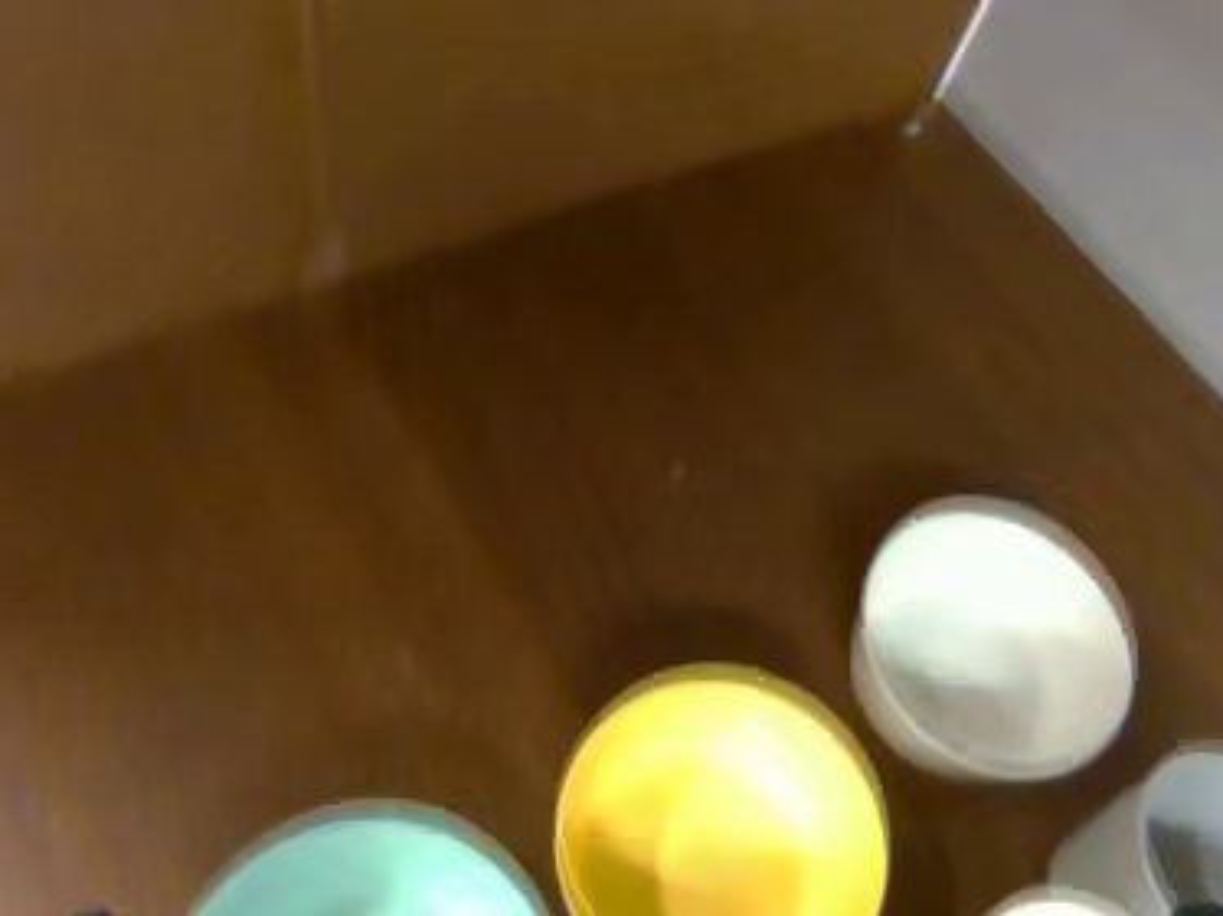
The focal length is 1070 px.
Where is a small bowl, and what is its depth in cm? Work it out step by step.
Location: (724, 816)
Endpoints: (557, 842), (887, 842)
Apparent span = 887 − 557 = 330 px
True span ≈ 12.2 cm
Distance = focal length × true span / apparent span = 1070 × 12.2 / 330 = 39.6 cm
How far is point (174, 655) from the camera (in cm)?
42.2
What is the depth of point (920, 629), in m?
0.477
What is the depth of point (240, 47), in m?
0.405
